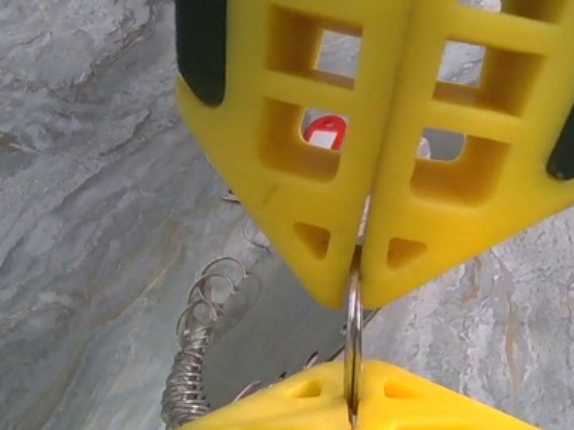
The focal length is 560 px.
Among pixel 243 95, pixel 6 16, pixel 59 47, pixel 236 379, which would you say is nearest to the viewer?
pixel 243 95

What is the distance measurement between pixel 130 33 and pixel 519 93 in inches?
14.54

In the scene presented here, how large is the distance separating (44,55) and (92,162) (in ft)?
0.39

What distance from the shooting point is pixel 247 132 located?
0.225ft

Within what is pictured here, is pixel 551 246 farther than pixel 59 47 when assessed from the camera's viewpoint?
No

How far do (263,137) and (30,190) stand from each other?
26.9 centimetres

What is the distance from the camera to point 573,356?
0.21 m

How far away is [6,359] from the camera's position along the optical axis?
0.25 meters

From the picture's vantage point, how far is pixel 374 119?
0.208ft

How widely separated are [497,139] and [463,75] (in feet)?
0.94

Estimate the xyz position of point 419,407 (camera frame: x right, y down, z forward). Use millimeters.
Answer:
(18, 25, 74)

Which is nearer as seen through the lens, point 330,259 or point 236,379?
point 330,259

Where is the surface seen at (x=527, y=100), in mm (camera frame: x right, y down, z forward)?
(26, -12, 58)

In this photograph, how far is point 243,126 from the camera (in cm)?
6.8

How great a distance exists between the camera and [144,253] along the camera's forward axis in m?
0.27

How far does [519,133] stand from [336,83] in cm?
2.1

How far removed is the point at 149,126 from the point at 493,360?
8.73 inches

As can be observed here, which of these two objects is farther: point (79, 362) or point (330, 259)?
point (79, 362)

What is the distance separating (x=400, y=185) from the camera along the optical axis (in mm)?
68

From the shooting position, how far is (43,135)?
1.091 ft

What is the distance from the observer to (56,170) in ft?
1.03

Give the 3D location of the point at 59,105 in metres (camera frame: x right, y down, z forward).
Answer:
(-0.137, -0.067, 0.348)

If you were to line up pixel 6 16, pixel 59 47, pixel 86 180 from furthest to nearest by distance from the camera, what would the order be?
1. pixel 6 16
2. pixel 59 47
3. pixel 86 180
